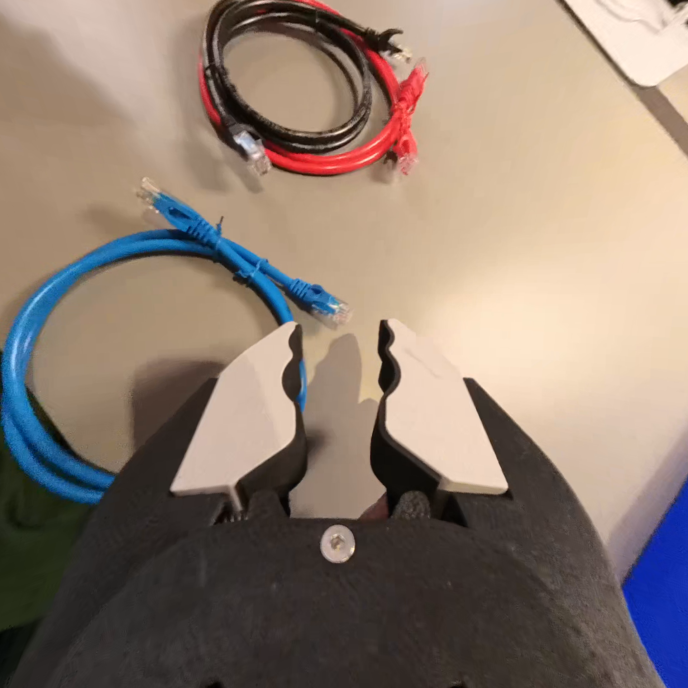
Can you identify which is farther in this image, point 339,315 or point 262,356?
point 339,315

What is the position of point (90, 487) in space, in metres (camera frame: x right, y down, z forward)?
(-0.122, 0.069, 0.139)

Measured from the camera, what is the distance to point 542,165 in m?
0.253

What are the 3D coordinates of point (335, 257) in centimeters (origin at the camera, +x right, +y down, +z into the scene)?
(-0.6, -5.7, 19.0)

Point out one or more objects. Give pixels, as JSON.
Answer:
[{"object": "blue cord", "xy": [92, 297]}]

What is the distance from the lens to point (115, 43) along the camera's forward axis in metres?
0.185

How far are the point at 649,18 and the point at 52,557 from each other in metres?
0.768

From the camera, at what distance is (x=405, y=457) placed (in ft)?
0.224

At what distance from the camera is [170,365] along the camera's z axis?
0.505 feet

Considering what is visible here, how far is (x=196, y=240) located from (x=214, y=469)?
14.1cm

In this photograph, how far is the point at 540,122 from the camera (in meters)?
0.264

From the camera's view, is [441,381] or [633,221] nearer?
[441,381]

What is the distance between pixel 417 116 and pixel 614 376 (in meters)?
0.255

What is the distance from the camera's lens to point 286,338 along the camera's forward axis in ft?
0.371

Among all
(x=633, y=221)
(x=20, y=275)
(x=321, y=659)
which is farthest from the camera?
(x=633, y=221)

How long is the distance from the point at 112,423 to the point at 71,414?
18mm

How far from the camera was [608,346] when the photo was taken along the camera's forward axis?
0.226 meters

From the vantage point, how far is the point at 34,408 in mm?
139
